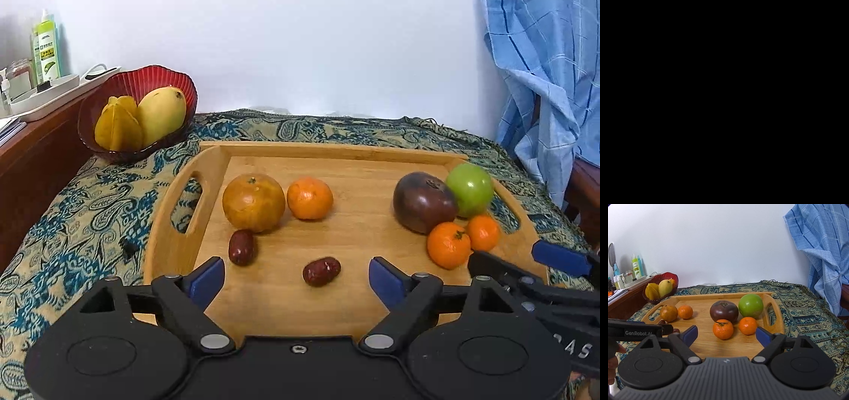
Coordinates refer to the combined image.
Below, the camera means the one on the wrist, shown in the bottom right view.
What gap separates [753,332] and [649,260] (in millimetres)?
893

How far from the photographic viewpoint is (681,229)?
562 millimetres

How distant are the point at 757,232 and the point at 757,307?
489 millimetres

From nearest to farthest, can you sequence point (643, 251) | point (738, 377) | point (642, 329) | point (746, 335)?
point (738, 377) → point (642, 329) → point (746, 335) → point (643, 251)

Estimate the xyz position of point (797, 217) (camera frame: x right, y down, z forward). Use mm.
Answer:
(380, -449, 395)

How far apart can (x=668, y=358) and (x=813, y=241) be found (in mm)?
679

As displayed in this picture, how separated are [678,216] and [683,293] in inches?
20.21

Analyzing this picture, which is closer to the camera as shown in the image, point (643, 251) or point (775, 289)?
point (775, 289)

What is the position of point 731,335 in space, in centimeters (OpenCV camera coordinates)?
(0.9, 7.3, 22.1)

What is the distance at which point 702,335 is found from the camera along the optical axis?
0.756ft

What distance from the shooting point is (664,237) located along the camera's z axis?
1.953 feet

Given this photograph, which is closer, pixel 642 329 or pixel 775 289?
pixel 642 329

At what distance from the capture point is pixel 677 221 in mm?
538

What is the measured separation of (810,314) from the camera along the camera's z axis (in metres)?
0.255

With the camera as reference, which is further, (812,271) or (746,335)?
(812,271)

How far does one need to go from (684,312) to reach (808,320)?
0.325 metres

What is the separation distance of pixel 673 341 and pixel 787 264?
67.1cm

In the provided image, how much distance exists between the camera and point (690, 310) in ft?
0.938

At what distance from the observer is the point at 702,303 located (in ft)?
1.211

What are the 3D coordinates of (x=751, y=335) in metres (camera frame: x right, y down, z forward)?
(0.049, 0.072, 0.213)

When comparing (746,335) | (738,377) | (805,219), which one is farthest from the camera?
(805,219)

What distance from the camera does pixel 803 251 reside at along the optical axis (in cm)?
40.4

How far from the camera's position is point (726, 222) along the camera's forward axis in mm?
519
